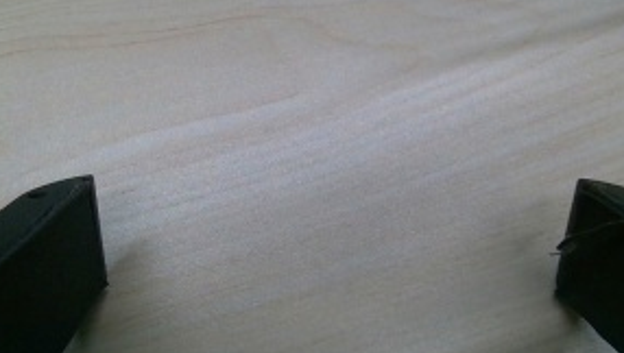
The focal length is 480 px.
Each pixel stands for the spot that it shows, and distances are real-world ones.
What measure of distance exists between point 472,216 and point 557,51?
2.20 inches

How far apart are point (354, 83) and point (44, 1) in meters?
0.092

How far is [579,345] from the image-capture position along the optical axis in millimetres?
98

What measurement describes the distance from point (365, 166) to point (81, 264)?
0.065 metres

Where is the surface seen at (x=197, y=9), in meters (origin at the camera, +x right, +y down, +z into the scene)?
(-0.032, -0.047, 0.131)

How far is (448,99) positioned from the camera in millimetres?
122

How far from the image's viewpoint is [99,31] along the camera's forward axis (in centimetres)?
12.7

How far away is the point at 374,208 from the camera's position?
0.109 m

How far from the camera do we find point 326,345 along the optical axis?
9.6 cm

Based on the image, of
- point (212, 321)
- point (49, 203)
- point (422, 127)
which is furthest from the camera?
point (422, 127)

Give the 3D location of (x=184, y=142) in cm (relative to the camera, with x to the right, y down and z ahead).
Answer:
(-3.1, -0.8, 11.4)

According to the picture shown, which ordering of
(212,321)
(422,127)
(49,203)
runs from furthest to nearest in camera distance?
(422,127) → (212,321) → (49,203)

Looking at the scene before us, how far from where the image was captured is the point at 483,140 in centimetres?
11.7

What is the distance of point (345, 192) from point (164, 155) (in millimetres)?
44

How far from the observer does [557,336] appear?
0.099 m

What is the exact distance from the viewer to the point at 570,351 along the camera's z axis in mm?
98

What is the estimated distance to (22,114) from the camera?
4.54 inches

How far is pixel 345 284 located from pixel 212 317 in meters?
0.029

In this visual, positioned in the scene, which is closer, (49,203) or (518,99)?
(49,203)

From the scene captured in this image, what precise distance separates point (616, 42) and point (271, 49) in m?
0.094

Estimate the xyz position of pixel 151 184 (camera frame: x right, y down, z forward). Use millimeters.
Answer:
(-38, 2, 109)

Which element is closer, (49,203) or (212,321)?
(49,203)

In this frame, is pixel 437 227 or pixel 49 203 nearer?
pixel 49 203
